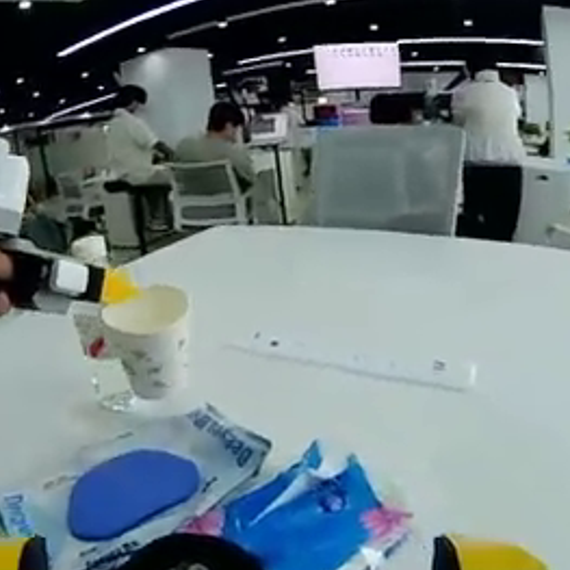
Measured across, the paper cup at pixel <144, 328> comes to 6.7 cm.
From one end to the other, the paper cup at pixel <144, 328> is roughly 9.5 cm.
